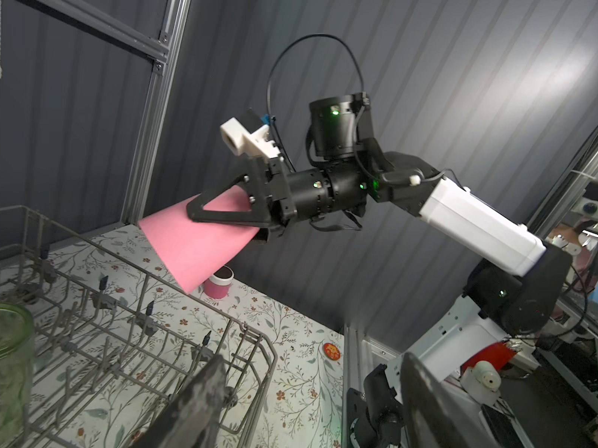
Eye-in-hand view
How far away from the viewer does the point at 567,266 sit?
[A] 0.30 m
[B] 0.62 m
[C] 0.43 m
[A]
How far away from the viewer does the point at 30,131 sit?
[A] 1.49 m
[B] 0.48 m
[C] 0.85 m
[B]
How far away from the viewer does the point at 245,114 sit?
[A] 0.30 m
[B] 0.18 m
[A]
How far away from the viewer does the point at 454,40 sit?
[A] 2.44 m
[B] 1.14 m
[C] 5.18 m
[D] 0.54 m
[D]
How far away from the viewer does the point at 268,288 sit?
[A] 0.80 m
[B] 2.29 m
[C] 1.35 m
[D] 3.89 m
[A]
